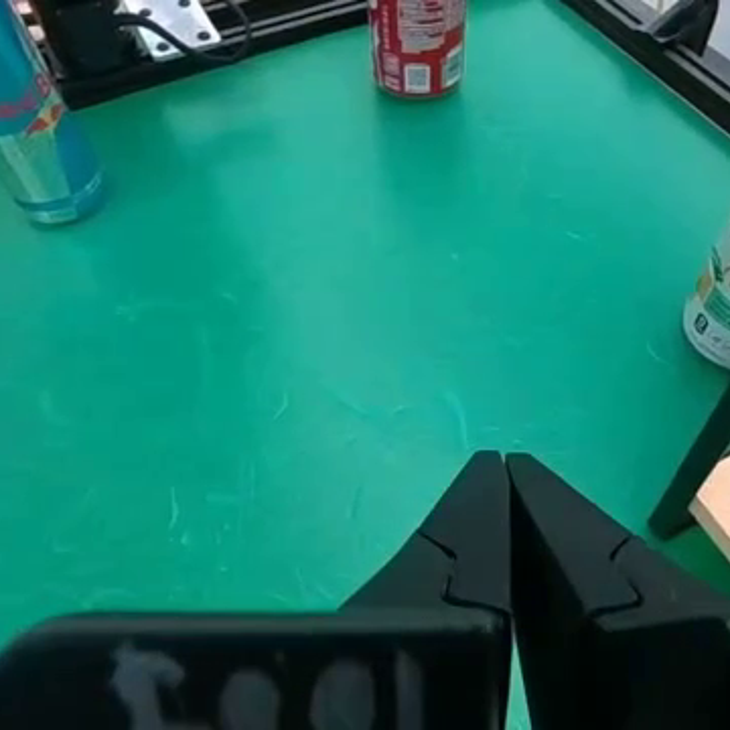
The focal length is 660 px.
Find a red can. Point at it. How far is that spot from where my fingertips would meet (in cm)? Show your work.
Where the fingertips would meet: pixel (508, 482), depth ≈ 10.9 cm
Red can: pixel (400, 29), depth ≈ 42.2 cm
Ahead = object depth − fingertip depth = 42.2 − 10.9 = 31.3 cm
Right of the fingertips ≈ -3.9 cm
Down from the fingertips ≈ -23.9 cm
Distance = √(ahead² + right² + down²) = √(31.3² + (-3.9)² + (-23.9)²) = 39.6 cm
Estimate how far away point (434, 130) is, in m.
0.450
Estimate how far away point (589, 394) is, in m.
0.327
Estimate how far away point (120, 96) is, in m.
0.473
